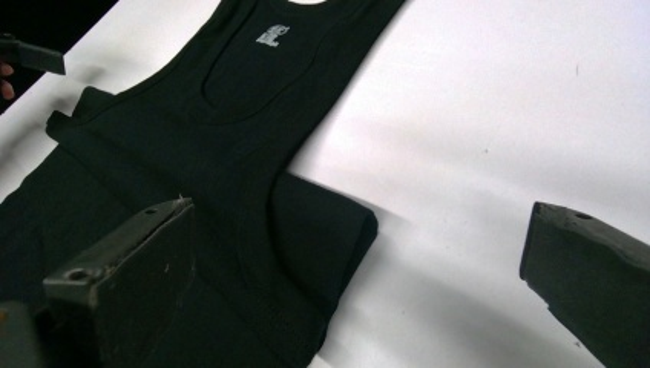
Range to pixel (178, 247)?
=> The depth is 0.080 m.
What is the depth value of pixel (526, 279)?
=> Somewhere near 0.090 m.
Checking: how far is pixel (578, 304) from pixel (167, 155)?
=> They're about 0.254 m apart.
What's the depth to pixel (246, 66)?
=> 0.276 m, roughly.
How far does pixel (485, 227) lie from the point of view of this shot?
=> Roughly 0.143 m from the viewpoint.
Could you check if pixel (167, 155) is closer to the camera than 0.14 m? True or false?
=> False.
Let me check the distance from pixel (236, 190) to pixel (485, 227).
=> ~0.139 m
